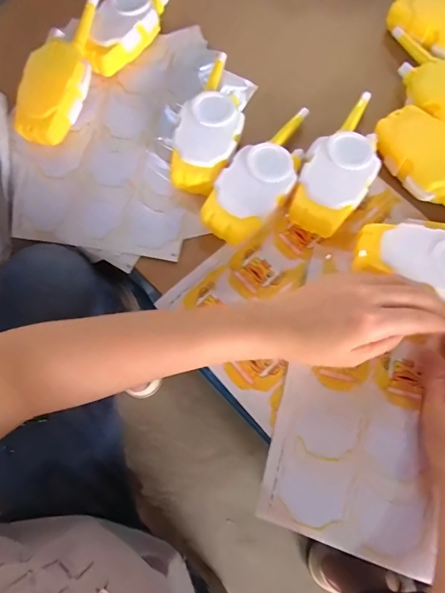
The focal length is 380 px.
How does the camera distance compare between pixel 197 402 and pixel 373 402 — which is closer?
pixel 373 402

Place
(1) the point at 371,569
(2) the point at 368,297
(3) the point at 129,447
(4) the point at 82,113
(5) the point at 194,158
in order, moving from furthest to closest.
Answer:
(3) the point at 129,447, (1) the point at 371,569, (4) the point at 82,113, (5) the point at 194,158, (2) the point at 368,297

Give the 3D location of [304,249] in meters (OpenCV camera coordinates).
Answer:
(0.081, -0.046, 0.383)

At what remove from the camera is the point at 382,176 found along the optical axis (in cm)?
40.2

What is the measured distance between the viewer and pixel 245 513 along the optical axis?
27.32 inches

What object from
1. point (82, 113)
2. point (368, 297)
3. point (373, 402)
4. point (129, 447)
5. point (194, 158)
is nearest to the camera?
point (368, 297)

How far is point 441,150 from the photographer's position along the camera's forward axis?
37.1 centimetres

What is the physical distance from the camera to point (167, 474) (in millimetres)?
726

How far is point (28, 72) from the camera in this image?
1.306 ft

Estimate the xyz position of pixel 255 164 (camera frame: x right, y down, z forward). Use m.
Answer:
(0.031, -0.126, 0.369)

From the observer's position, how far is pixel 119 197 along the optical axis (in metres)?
0.400

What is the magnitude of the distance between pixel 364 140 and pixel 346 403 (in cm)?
25.4

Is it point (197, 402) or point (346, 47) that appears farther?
point (197, 402)

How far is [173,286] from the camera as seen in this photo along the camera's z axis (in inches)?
14.76

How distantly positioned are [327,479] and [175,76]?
1.468ft

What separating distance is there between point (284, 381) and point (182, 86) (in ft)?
1.132

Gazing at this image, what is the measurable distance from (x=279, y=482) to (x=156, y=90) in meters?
0.428

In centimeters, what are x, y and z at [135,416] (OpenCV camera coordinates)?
(-17.1, 23.6, 73.6)

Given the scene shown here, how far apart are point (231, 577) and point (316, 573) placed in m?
0.148

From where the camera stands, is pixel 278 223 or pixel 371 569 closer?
pixel 278 223

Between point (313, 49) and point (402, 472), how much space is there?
463 mm

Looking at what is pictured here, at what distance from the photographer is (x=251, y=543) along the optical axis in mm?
677

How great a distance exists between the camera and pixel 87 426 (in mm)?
372
